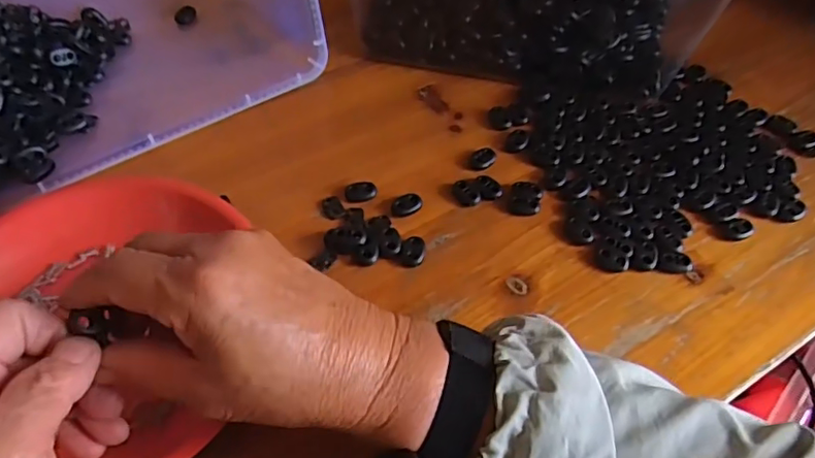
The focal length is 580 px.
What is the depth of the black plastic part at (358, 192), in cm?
40.0
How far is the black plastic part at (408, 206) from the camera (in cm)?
39.5
